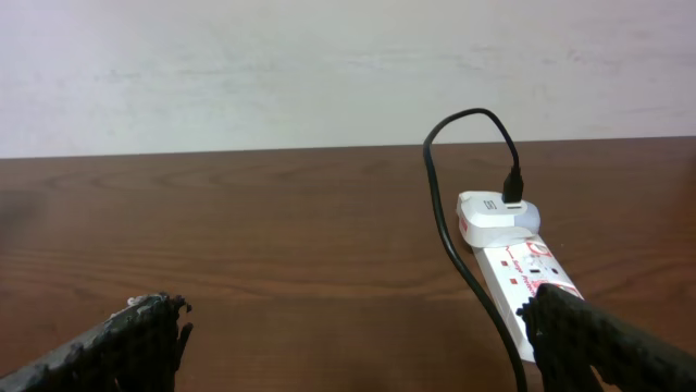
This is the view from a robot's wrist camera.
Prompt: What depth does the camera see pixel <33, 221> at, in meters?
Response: 0.479 m

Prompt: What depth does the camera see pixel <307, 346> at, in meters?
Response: 0.282 m

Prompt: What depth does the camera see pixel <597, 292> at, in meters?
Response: 0.307 m

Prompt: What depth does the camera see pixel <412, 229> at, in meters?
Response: 0.403 m

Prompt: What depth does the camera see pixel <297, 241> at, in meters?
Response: 0.401 m

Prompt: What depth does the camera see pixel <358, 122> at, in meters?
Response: 0.601 m

